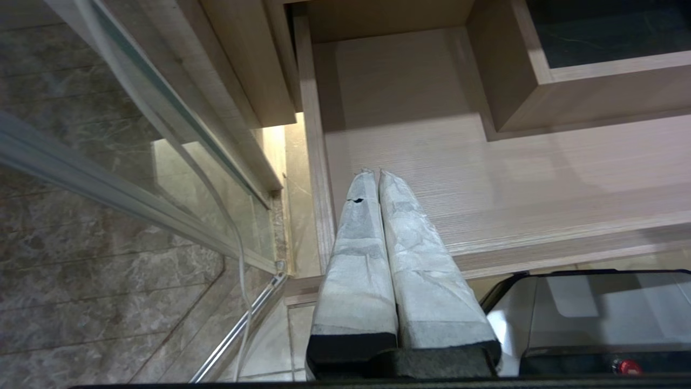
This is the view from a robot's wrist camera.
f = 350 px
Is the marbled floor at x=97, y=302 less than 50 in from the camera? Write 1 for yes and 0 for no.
1
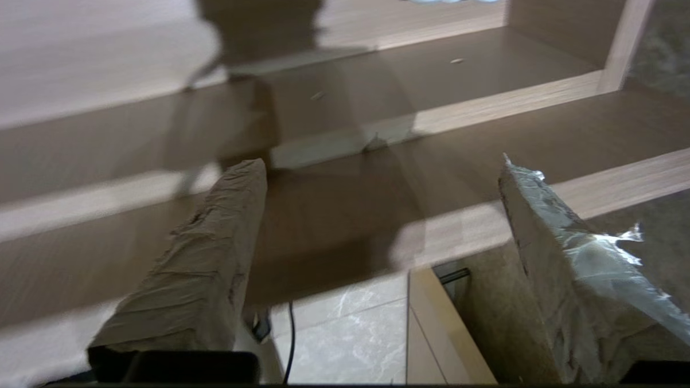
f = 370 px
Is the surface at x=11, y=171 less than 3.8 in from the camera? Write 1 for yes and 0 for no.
0
